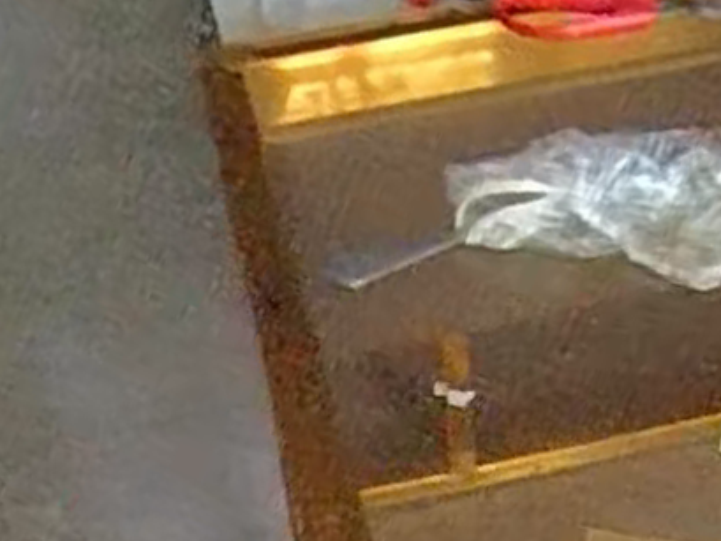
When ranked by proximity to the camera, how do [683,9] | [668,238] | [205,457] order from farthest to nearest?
[205,457] > [683,9] > [668,238]

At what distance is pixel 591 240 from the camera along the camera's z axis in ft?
1.775

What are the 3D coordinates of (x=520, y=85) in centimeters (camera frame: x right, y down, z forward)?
(9.2, -10.6, 76.0)

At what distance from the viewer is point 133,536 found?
0.983m

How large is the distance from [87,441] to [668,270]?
676mm

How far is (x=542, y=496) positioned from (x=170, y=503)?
0.285 metres

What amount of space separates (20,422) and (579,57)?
0.583m

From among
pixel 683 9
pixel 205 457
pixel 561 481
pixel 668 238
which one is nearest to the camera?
pixel 668 238

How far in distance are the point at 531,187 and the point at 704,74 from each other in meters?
0.248

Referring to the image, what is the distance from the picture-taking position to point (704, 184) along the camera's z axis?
54.6cm

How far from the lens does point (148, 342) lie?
3.679 feet

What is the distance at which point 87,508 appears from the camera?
3.294 ft

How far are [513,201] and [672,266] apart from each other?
0.072 m

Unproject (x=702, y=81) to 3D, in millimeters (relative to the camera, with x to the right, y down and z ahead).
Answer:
(194, -107, 750)

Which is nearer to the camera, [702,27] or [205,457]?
[702,27]

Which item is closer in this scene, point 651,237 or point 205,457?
point 651,237

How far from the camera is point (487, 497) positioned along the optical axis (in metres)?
0.953

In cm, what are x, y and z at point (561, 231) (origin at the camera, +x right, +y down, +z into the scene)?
(8.4, -1.6, 55.2)

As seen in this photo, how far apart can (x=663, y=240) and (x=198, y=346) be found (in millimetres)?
638

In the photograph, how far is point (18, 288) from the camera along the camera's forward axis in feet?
3.796

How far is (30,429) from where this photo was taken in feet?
3.533

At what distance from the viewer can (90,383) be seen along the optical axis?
1.125 m

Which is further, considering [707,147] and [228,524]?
[228,524]
